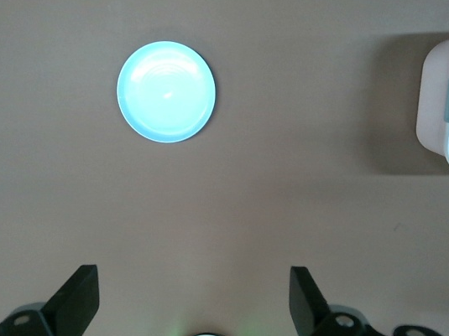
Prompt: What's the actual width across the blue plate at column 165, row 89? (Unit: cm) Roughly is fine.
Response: 19

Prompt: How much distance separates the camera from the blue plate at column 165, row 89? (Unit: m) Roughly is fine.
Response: 0.62

